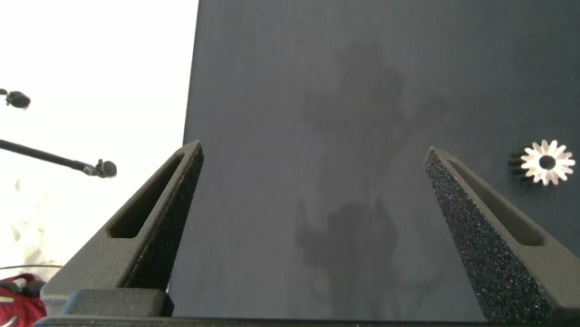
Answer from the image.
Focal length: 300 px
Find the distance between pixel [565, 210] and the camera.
34.1 centimeters
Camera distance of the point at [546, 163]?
32.7 centimeters
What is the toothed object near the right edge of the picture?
A metallic gear
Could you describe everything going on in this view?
Two dark gripper fingers reach in from the lower left and lower right over a dark, flat surface with faint shadows on it. A small, light metallic gear with a dark center hole sits near the right edge. On the left there is a bright white area with dark rod-like items, and something red is in the bottom left corner.
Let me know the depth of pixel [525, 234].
8.3 centimeters
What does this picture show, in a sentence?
It shows a gripper's two fingers over a dark surface, with a metallic gear off to the right.
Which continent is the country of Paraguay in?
Paraguay is in South America.
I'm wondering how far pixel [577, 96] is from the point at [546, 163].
10.3 centimeters
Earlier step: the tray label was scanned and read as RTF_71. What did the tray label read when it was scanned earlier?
The tray label read RTF_71.
